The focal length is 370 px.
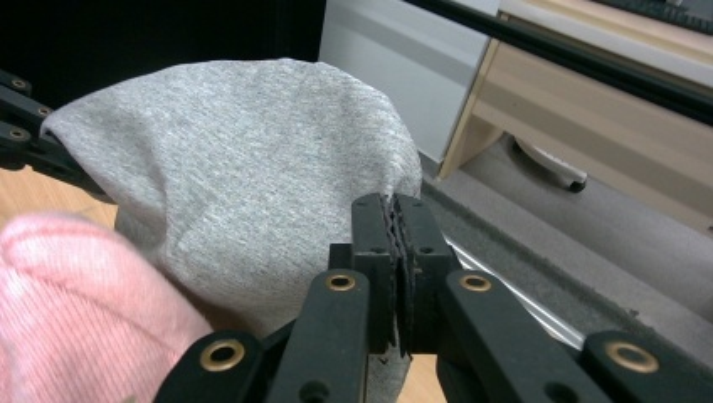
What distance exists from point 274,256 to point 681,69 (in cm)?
115.7

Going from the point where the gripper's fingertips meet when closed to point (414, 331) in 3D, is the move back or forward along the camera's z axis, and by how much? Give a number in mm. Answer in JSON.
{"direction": "back", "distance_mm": 31}

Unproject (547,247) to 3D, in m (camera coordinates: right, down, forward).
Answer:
(0.709, 0.166, 1.339)

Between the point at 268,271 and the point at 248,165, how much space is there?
0.162 ft

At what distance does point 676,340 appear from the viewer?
1121mm

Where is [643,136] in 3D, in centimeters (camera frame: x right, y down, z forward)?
(82.0, -18.7, 102.8)

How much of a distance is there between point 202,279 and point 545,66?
1263mm

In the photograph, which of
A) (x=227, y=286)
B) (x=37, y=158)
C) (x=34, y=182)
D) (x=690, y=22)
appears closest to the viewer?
(x=227, y=286)

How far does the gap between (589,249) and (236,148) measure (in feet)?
5.056

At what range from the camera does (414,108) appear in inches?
58.98

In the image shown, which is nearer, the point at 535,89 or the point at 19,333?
the point at 19,333

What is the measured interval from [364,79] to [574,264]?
1.119 metres

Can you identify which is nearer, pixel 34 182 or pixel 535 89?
pixel 34 182

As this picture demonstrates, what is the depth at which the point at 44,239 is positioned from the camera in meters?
0.116

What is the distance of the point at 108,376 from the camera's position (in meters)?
0.114

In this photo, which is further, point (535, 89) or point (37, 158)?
point (535, 89)

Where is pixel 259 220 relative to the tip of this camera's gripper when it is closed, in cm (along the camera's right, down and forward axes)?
(-4.6, -0.1, 3.1)

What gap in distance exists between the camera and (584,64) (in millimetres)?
766

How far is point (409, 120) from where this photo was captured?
5.052ft

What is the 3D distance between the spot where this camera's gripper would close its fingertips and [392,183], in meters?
0.025

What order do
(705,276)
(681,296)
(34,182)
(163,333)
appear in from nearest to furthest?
(163,333), (34,182), (681,296), (705,276)

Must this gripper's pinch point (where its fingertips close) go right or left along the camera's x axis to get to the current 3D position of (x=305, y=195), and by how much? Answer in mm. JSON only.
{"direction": "left", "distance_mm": 29}

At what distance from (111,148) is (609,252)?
5.339 ft

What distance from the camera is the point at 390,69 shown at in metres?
1.499

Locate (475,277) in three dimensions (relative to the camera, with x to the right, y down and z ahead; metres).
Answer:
(0.024, 0.015, 0.072)

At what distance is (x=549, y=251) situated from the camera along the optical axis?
1326mm

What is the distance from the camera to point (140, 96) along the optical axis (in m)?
0.169
